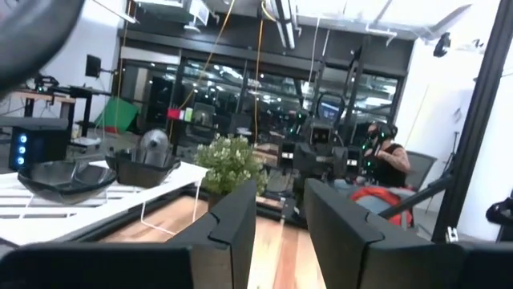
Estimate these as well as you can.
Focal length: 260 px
left or right from the fingertips to the white lattice tray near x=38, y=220 - left
left or right from the fingertips to the glossy black plate near x=66, y=181 - left
end effector to the white lattice tray axial - 0.082 metres
